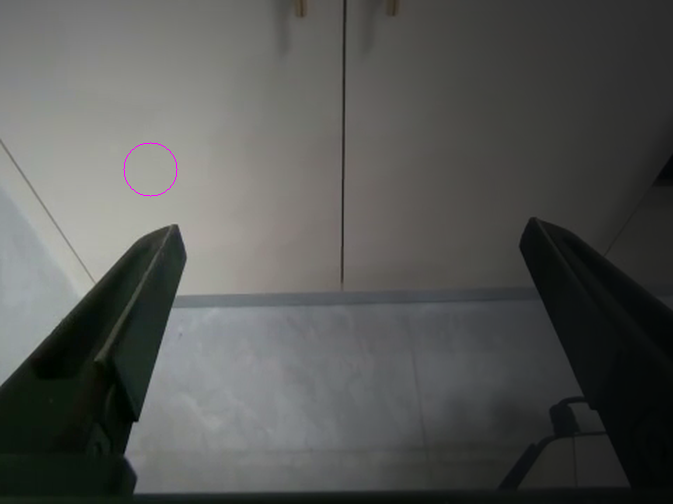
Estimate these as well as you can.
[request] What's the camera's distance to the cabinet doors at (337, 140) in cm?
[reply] 51.8
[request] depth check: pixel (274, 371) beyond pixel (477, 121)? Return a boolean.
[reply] True
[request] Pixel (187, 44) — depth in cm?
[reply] 42.4
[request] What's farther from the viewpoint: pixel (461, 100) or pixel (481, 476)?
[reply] pixel (481, 476)
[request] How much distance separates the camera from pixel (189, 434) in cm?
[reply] 66.8
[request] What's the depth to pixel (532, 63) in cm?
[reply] 46.5
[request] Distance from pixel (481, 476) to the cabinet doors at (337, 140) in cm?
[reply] 50.8
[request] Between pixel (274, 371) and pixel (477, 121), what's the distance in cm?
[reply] 48.1
